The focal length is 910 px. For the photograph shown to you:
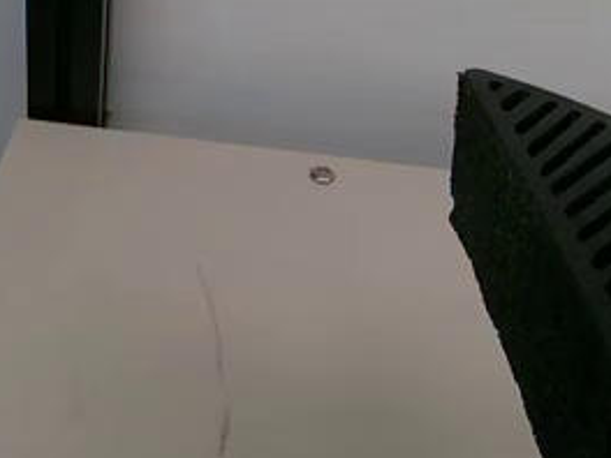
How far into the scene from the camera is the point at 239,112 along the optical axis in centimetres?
54.5

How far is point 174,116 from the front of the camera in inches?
21.38

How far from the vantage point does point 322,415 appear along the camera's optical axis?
0.387m

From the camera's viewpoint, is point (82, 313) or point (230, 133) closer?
point (82, 313)

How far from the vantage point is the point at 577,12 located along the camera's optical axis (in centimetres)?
51.0

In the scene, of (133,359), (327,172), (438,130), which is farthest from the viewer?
(438,130)

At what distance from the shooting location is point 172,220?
453 mm

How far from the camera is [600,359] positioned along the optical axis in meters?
0.086

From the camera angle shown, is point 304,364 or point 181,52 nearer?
point 304,364

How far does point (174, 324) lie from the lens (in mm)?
406

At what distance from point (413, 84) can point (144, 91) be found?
161 millimetres

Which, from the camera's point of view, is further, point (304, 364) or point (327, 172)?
point (327, 172)

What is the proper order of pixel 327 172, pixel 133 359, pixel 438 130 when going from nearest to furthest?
pixel 133 359, pixel 327 172, pixel 438 130

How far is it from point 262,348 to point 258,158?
132 millimetres

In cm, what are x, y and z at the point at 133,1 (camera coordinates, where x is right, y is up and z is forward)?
(-9.8, 12.8, 49.5)

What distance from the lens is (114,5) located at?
0.495m

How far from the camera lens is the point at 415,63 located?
0.528m

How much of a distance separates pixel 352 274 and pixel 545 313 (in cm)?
34.8

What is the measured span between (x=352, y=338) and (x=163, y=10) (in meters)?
0.216

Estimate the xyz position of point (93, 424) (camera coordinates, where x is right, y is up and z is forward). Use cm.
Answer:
(-8.3, -7.5, 36.4)

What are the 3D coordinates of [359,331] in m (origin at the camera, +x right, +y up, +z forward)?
(0.024, -0.045, 0.422)

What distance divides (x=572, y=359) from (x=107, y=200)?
38.4 cm

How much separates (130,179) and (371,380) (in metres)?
0.163
